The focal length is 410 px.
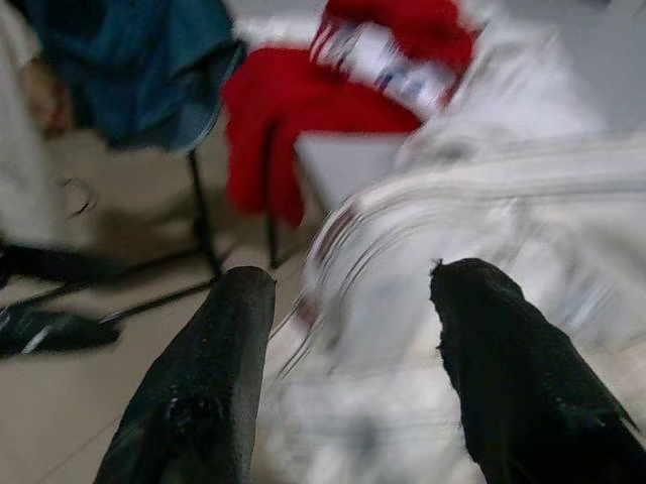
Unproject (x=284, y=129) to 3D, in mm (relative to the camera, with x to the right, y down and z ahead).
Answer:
(-39, -112, 420)

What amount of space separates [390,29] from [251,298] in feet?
1.298

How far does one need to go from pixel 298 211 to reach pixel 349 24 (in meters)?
0.233

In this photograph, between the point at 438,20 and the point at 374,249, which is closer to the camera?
the point at 374,249

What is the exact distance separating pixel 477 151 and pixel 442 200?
51 mm

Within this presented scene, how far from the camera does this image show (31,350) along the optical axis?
0.684ft

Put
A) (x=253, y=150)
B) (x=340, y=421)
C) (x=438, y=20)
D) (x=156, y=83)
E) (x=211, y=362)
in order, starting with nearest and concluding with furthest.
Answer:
(x=211, y=362)
(x=340, y=421)
(x=438, y=20)
(x=253, y=150)
(x=156, y=83)

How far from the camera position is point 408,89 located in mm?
387

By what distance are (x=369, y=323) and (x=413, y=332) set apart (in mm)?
28

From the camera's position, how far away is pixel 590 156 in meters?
0.242

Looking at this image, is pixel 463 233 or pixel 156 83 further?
pixel 156 83

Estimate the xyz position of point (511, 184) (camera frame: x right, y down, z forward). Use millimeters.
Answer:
(121, -35, 260)

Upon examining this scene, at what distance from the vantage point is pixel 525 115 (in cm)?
30.3

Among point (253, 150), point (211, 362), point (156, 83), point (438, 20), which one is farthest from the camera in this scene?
point (156, 83)

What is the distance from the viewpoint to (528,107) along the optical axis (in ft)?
1.017

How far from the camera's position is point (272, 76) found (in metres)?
0.465

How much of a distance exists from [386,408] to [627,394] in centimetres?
12.4

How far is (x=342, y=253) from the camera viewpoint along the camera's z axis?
282 mm

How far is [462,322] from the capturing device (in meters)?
0.086

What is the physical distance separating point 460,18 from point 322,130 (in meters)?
0.163

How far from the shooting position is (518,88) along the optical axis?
34.4 centimetres

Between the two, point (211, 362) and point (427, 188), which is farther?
point (427, 188)

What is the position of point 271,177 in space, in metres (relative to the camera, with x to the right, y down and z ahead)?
(-0.062, -0.073, 0.492)
